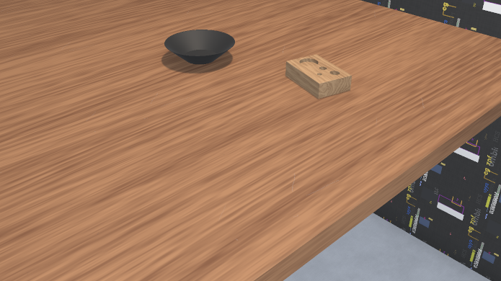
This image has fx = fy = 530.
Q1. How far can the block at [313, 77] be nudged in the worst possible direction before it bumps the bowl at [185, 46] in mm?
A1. 85

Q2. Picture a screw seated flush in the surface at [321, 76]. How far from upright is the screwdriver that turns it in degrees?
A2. 2

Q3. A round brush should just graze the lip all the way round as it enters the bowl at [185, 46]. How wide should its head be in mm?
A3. 102

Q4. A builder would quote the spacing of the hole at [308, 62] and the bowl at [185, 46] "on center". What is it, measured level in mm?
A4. 168

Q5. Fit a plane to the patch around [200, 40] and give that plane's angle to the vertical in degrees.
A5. 49

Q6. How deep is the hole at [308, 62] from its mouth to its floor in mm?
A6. 5

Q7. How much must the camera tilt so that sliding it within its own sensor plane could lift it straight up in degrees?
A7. 32

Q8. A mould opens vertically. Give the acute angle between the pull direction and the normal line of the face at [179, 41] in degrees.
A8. 41

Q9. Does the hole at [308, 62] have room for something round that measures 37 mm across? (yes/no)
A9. no

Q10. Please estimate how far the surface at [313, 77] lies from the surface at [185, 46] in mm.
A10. 226

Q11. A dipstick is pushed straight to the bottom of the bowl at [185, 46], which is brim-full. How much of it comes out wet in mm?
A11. 23

